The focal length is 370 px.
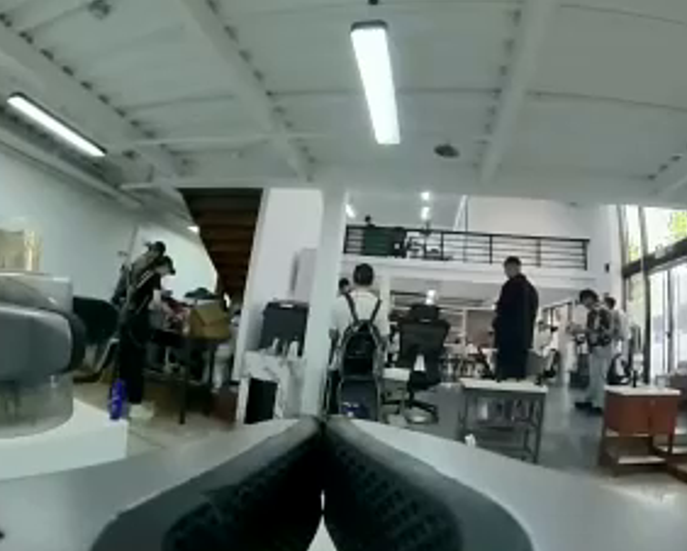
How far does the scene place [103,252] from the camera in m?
5.10

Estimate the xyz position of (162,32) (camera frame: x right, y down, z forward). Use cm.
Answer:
(-134.2, -177.6, 218.9)

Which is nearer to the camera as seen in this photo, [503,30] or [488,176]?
[503,30]

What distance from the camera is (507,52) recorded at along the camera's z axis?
2143 mm

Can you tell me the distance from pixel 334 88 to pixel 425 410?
342.4cm

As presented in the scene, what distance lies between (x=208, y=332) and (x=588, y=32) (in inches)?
177.30

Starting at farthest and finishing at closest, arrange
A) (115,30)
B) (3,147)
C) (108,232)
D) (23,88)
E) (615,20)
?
(108,232)
(3,147)
(23,88)
(115,30)
(615,20)

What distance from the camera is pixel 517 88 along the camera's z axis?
2.29 meters

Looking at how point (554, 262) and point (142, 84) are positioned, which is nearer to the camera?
point (142, 84)

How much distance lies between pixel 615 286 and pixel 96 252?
886.4 centimetres

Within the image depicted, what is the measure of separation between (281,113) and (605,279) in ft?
20.74

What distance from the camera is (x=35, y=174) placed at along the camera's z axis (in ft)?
12.65

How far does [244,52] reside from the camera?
2418 mm

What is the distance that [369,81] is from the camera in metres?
2.18

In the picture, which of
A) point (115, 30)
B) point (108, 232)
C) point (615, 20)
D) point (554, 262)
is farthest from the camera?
point (554, 262)

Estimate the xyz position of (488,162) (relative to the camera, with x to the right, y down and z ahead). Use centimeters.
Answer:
(146.2, -110.7, 345.1)

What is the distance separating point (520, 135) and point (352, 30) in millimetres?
2148

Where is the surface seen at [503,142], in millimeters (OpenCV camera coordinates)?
(1450, -1165, 3047)

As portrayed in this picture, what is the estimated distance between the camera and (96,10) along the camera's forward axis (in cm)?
190.5

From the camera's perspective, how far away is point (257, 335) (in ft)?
14.39

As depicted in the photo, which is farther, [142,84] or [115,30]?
[142,84]

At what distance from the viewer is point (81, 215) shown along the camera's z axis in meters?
4.64

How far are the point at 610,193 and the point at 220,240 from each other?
518.2 cm
